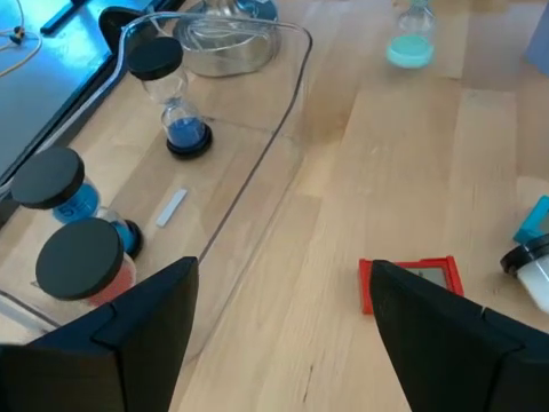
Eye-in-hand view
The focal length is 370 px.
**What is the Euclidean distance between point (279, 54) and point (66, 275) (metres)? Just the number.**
0.35

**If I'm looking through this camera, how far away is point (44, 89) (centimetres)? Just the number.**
199

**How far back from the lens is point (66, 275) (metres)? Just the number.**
0.18

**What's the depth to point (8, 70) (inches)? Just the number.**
84

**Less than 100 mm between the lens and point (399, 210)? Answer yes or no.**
no

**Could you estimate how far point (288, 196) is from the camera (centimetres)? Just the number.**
32

